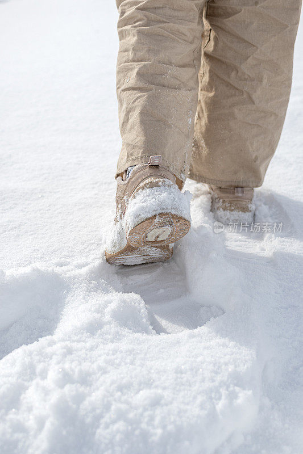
depth to the pant cuff seen at <225, 183>:
109.1 centimetres
depth order the boot sole seen at <150, 240> vs pixel <11, 242> - farther:
pixel <11, 242>
the hiking boot seen at <147, 215> distance from viewpoint:
78.8 centimetres
pixel <232, 142> depth estimate:
105.4 centimetres
